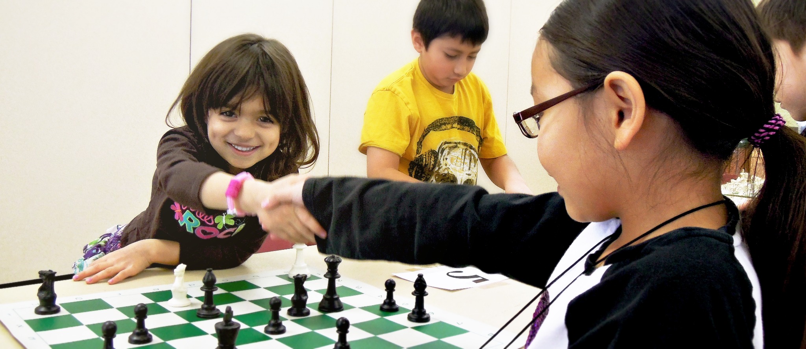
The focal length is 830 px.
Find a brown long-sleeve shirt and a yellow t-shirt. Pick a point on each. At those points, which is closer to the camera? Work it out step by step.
Brown long-sleeve shirt: at (189, 208), depth: about 153.8 cm
Yellow t-shirt: at (433, 127), depth: about 184.1 cm
Depths: 153.8 < 184.1
Closer: brown long-sleeve shirt
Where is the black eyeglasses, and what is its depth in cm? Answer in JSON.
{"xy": [533, 111], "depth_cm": 91.6}
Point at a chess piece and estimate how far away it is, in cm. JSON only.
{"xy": [330, 293], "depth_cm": 123.2}
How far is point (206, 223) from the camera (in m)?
1.56
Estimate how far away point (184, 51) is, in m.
2.47
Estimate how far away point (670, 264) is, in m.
0.79
